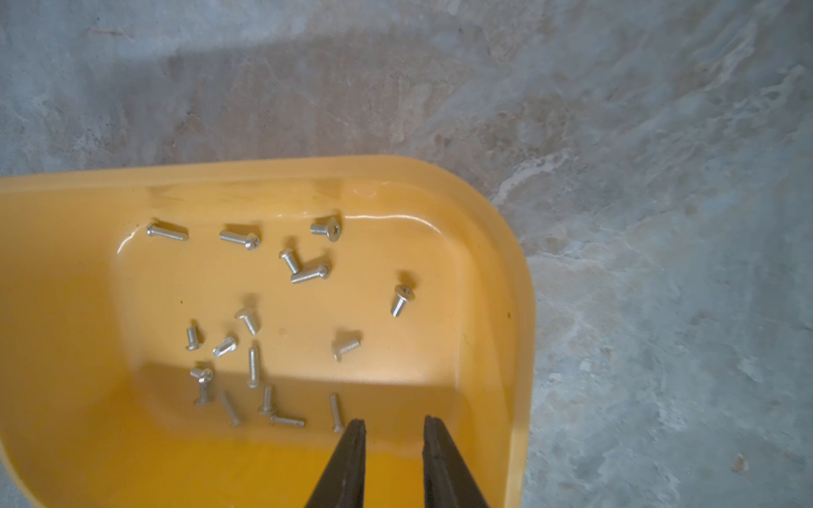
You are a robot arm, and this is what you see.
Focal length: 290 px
Self-check: in my camera frame, up or down to aim at the shallow yellow plastic storage box @ 108,438?
Answer:
down
Please give the horizontal and the vertical move that line up the jaws with the screw @ 250,240. In cm, please.
Answer:
left by 8.2 / up by 3.0
Which direction and how far sideways to align the fingertips with the shallow yellow plastic storage box @ 108,438? In cm, please.
Answer:
left by 17.8
How far does the arm still need to advance before the fingertips are even with the shallow yellow plastic storage box @ 108,438? In cm, please. Leave out the unit.
Answer:
5.0
